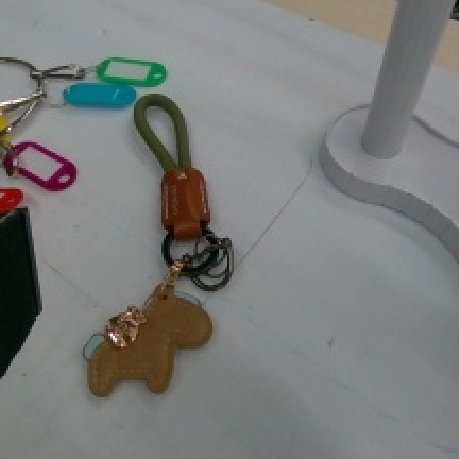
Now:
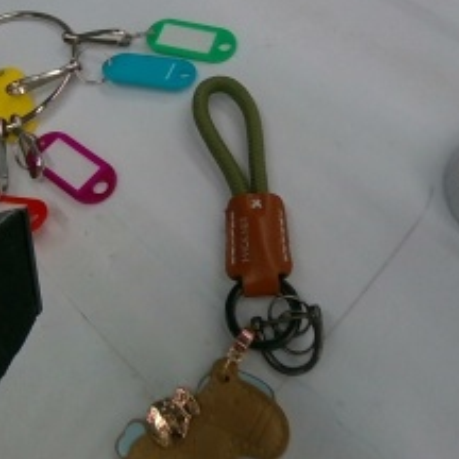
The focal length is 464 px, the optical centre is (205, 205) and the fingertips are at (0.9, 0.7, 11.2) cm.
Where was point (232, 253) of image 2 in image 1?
[166, 212]
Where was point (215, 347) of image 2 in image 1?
[156, 279]
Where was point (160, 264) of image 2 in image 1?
[112, 227]
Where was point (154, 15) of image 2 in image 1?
[101, 55]
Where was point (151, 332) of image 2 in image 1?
[107, 274]
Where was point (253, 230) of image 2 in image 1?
[181, 193]
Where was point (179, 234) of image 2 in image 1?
[126, 206]
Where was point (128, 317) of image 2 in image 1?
[89, 266]
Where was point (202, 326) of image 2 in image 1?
[145, 266]
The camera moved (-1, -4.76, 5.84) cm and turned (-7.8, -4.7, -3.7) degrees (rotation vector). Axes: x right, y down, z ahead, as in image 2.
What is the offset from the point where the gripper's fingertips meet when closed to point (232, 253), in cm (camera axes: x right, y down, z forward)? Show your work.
In image 1: (166, 212)
Lens distortion: small
Without the rotation = (166, 212) rotated by (7.8, 4.7, 3.7) degrees = (206, 147)
Shift in y = 147 - 253 = -106 px
Pixels from centre = 147 - 205 = -58 px
Depth = (focal length * move down - pixels from centre * move ahead) / shift = (464 * (-4.76) - (-58) * 5.84) / (-106) = (-2208.64 - (-338.72)) / (-106) = -1869.92 / (-106) = 17.6 cm
Right of the camera = (x - centre x) * depth / focal length = (232 - 205) * 17.6 / 464 = 1.0 cm
Down from the camera = (y - centre y) * depth / focal length = (253 - 205) * 17.6 / 464 = 1.8 cm
From the fingertips = (right, down, depth) - fingertips = (1.0, 1.8, 17.6) - (0.9, 0.7, 11.2) = (0.1, 1.1, 6.4) cm
Would the fingertips close on that exact spot? no
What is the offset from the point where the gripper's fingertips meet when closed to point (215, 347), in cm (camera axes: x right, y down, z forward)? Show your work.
In image 1: (156, 279)
Lens distortion: small
Without the rotation = (156, 279) rotated by (7.8, 4.7, 3.7) degrees = (192, 213)
Shift in y = 213 - 347 = -134 px
Pixels from centre = 213 - 205 = 8 px
Depth = (focal length * move down - pixels from centre * move ahead) / shift = (464 * (-4.76) - 8 * 5.84) / (-134) = (-2208.64 - 46.72) / (-134) = -2255.36 / (-134) = 16.8 cm
Right of the camera = (x - centre x) * depth / focal length = (215 - 205) * 16.8 / 464 = 0.4 cm
Down from the camera = (y - centre y) * depth / focal length = (347 - 205) * 16.8 / 464 = 5.1 cm
From the fingertips = (right, down, depth) - fingertips = (0.4, 5.1, 16.8) - (0.9, 0.7, 11.2) = (-0.5, 4.4, 5.6) cm
Would the fingertips close on that exact spot? no
